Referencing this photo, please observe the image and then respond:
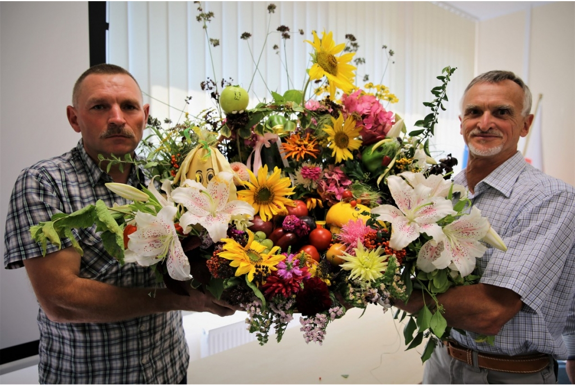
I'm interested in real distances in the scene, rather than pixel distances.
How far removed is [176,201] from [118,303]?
0.44 m

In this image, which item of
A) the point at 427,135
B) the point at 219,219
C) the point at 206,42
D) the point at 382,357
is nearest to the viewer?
the point at 219,219

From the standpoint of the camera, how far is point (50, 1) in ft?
6.72

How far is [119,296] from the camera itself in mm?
1107

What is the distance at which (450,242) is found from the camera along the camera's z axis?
888mm

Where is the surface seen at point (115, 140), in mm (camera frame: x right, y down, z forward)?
(-522, -157, 1229)

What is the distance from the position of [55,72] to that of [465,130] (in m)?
1.98

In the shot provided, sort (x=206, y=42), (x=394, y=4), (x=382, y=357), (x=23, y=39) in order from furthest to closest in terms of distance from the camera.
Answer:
(x=394, y=4) → (x=206, y=42) → (x=23, y=39) → (x=382, y=357)

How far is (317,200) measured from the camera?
1066 mm

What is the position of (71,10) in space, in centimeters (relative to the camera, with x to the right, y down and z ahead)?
(-113, -95, 211)

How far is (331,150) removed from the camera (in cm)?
109

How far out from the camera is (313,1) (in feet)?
10.7

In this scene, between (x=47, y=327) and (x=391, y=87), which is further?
(x=391, y=87)

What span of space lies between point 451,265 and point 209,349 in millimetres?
1981

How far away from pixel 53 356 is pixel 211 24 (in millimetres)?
2209

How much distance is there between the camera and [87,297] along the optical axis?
1085 mm

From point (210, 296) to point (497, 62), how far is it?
201 inches

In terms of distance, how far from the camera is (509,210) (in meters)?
1.26

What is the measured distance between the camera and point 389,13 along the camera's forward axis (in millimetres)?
3893

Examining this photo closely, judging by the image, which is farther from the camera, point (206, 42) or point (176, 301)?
point (206, 42)

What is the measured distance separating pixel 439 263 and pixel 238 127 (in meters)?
0.59

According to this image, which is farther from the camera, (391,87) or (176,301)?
(391,87)

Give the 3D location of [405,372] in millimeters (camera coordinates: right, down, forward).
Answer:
(452, 690, 1545)
